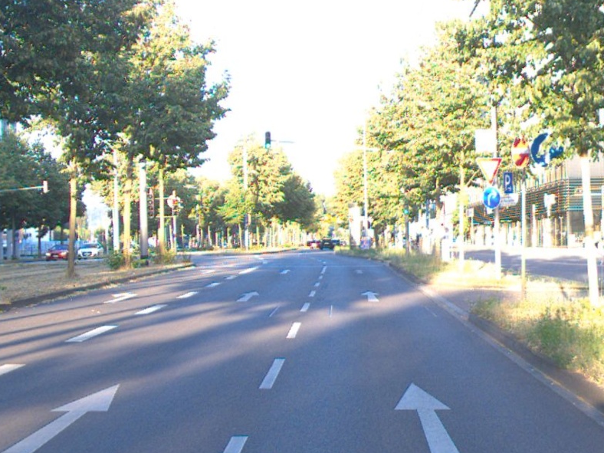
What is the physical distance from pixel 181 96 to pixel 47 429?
3735 centimetres

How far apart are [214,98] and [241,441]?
139 ft

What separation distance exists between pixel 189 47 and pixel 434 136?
12877mm

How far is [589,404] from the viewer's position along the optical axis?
11.0 m

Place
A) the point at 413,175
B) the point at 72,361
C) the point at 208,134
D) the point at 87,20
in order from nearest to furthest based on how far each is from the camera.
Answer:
the point at 72,361, the point at 87,20, the point at 208,134, the point at 413,175

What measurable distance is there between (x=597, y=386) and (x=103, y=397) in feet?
15.3

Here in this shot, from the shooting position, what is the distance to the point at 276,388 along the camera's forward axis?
12517mm

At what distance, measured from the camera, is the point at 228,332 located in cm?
1963

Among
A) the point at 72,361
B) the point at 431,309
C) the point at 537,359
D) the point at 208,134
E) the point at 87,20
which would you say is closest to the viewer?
the point at 537,359

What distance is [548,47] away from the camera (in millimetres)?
17804

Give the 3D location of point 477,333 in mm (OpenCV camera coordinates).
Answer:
(2736, 1589, 19078)

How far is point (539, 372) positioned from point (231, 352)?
439 centimetres

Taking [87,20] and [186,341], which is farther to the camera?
[87,20]

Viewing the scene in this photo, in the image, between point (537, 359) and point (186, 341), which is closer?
point (537, 359)

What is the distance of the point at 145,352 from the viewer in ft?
53.6

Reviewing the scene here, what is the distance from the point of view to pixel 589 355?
12.6 m

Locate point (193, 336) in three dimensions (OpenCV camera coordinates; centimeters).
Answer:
(-162, 157, 1891)

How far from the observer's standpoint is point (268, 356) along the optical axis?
15612 millimetres

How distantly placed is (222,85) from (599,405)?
38.9m

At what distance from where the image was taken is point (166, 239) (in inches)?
2299

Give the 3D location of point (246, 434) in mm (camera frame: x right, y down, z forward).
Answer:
(-427, 1542, 9731)

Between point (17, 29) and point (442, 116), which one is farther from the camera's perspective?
point (442, 116)

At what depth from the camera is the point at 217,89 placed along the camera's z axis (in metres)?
49.2
